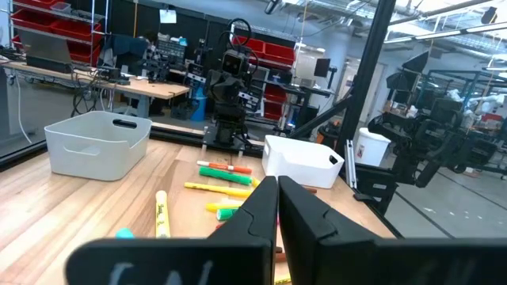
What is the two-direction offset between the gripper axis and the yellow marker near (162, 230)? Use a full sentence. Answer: Depth aside, aligning with the yellow marker near (162, 230) needs a move of 14.0 centimetres left and 17.9 centimetres down.
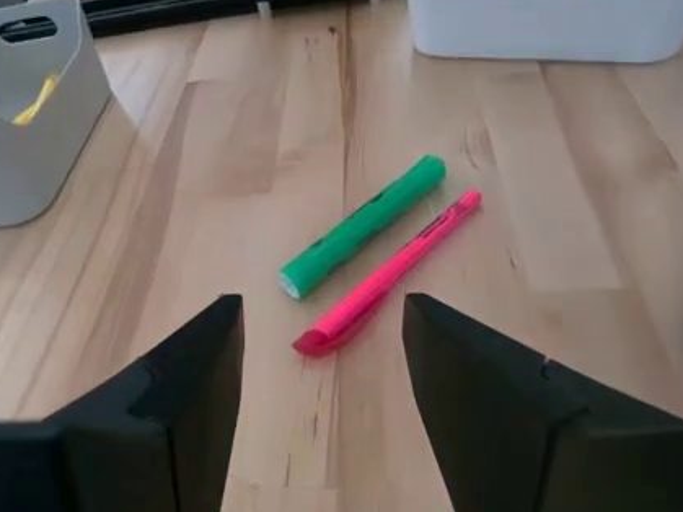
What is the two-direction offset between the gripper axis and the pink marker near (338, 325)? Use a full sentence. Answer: Depth aside, aligning with the pink marker near (338, 325) needs a move of 1.7 centimetres right and 7.3 centimetres down.
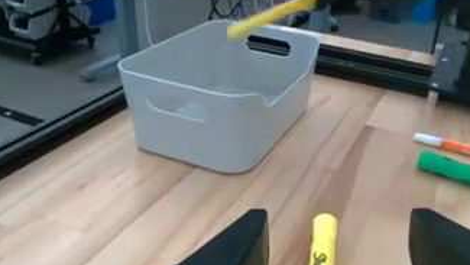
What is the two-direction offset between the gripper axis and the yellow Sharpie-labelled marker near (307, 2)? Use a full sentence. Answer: Depth aside, aligning with the yellow Sharpie-labelled marker near (307, 2) needs a move of 0.5 centimetres left and 3.9 centimetres up.
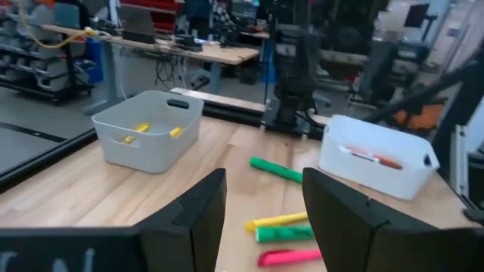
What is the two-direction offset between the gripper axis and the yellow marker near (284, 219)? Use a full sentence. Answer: Depth aside, aligning with the yellow marker near (284, 219) needs a move of 4.8 centimetres right and 17.8 centimetres down.
